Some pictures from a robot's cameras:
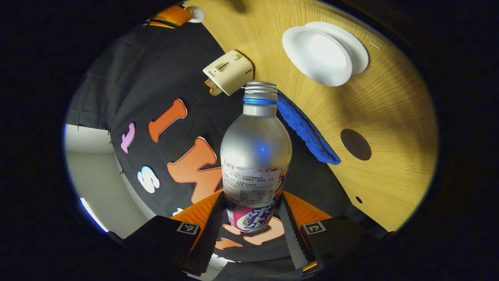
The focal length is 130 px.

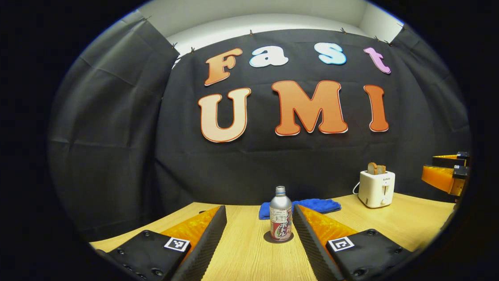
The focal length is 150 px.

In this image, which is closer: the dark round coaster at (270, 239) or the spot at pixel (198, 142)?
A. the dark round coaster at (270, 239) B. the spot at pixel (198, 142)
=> A
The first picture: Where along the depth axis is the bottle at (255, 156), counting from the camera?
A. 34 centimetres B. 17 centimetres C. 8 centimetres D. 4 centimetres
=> C
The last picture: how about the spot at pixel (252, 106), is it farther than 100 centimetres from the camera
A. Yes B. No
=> B
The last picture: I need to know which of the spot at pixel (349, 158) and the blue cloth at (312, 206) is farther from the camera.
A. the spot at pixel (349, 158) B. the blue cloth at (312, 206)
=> A
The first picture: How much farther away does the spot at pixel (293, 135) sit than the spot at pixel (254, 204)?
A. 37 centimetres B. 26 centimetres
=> A
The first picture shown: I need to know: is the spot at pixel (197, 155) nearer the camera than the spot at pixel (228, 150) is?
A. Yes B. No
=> B
